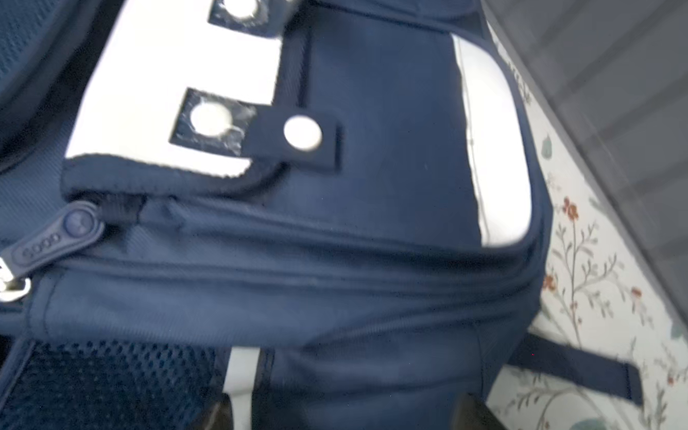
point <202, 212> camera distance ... 4.4 inches
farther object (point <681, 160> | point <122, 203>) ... point <681, 160>
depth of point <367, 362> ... 4.6 inches
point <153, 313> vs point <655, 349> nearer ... point <153, 313>
